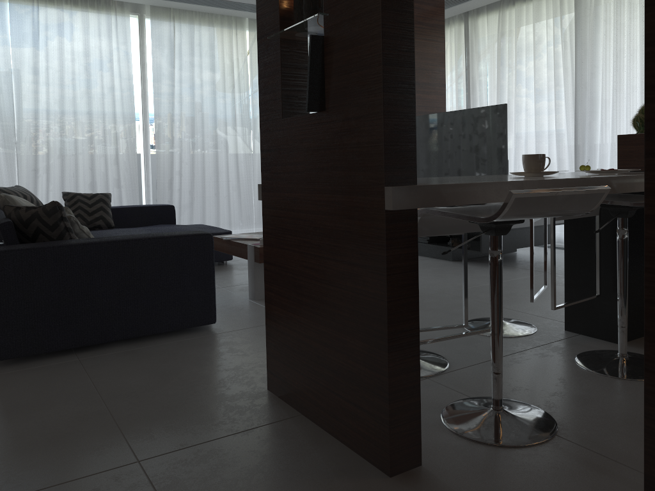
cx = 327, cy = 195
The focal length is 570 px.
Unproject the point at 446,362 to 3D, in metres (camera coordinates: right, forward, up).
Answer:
(0.48, 2.31, -0.68)

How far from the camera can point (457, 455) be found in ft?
5.17

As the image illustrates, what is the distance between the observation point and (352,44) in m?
1.53

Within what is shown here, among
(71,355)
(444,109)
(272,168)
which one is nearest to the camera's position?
(272,168)

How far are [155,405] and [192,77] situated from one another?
4.70 metres

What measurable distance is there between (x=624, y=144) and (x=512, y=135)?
293cm

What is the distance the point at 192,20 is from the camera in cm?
612

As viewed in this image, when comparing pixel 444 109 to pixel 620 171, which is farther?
pixel 444 109

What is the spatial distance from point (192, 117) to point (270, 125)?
14.4 ft

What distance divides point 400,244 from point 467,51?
557 cm

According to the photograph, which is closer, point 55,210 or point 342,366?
point 342,366

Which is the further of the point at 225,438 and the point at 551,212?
the point at 225,438

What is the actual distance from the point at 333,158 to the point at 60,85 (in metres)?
4.75

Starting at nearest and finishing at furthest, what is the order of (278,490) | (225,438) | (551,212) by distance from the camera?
(278,490)
(551,212)
(225,438)

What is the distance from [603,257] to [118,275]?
2224 millimetres

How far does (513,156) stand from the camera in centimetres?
602

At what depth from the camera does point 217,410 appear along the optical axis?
191 centimetres

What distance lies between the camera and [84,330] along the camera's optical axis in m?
2.56

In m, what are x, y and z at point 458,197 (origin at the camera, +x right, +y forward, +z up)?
(0.36, 1.53, -0.01)

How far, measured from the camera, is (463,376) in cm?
216

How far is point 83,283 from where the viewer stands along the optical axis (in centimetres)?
255

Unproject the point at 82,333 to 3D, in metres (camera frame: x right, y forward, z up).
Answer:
(-1.11, 2.56, -0.63)

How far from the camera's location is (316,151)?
171 centimetres
